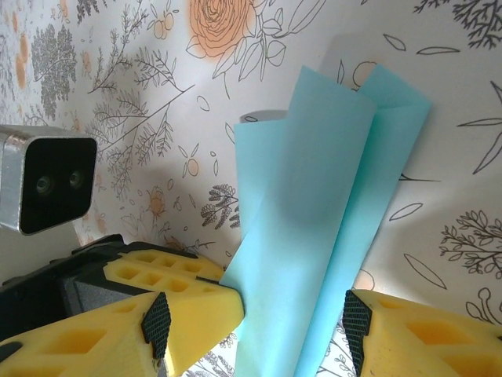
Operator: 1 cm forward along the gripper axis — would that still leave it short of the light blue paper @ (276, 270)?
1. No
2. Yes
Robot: 2.
